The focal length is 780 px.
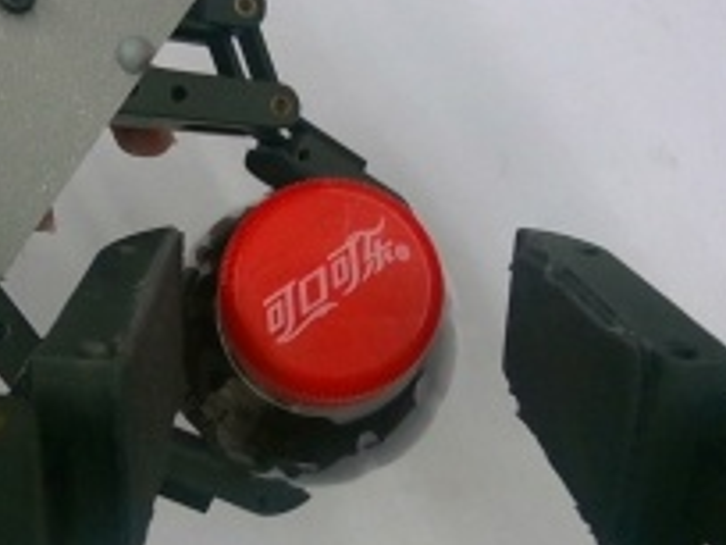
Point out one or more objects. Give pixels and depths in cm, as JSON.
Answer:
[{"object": "red screw cap", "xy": [329, 293], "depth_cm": 8.6}]

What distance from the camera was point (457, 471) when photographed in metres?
0.289

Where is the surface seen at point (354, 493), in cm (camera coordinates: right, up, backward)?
(-0.4, -7.9, -28.3)

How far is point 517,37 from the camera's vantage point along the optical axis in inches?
12.50

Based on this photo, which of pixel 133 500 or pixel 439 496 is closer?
pixel 133 500

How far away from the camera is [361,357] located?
92mm

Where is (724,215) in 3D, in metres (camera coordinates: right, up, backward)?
(0.138, 0.022, -0.314)

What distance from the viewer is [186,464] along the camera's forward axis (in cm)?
15.3

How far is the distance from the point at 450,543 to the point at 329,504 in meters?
0.045

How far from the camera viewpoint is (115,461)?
85 millimetres

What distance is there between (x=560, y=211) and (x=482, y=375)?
7.1cm

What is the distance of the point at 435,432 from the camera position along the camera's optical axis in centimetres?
29.0

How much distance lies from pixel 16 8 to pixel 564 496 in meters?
0.268

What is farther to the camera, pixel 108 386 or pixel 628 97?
pixel 628 97

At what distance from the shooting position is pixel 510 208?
30.6cm

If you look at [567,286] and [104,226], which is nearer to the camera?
[567,286]

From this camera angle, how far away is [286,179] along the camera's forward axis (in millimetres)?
181

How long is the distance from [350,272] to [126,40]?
1.33 inches
